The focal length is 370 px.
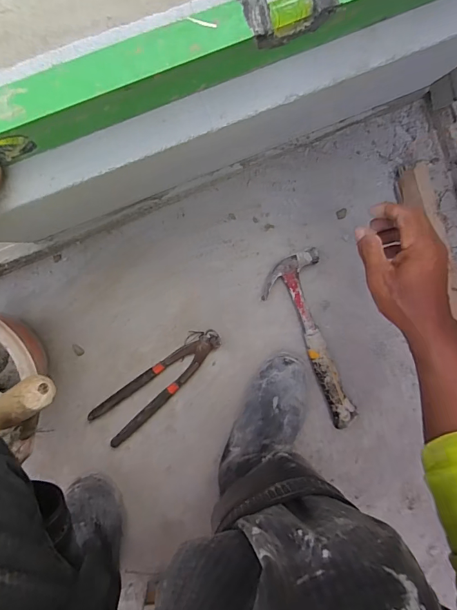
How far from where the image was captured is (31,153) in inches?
11.11

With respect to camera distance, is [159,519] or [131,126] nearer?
[131,126]

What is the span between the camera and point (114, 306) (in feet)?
1.821

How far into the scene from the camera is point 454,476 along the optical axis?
12.55 inches

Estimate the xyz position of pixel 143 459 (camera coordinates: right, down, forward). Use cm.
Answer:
(-13.1, 23.7, 59.8)

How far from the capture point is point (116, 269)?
0.544 m

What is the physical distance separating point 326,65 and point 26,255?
0.432m

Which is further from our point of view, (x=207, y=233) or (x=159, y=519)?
(x=159, y=519)

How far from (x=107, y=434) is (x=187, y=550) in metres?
0.385

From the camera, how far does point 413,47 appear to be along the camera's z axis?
30.1cm

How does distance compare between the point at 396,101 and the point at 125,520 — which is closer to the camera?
the point at 396,101

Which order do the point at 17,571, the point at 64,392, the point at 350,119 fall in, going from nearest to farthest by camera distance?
the point at 17,571, the point at 350,119, the point at 64,392

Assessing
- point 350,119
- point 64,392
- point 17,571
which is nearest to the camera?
point 17,571

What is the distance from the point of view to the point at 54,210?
0.432 m

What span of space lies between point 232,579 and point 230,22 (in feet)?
1.087

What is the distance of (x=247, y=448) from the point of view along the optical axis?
51.7cm

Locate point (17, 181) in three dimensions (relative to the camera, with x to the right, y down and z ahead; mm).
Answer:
(-164, -97, 289)

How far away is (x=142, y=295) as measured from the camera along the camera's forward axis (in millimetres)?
556

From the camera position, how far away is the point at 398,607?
165mm

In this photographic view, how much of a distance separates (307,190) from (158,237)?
0.236m

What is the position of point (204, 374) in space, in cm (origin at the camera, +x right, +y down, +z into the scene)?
(-3.7, 10.5, 58.6)

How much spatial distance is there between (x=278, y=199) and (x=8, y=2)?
438 millimetres

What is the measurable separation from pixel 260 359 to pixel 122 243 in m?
0.270
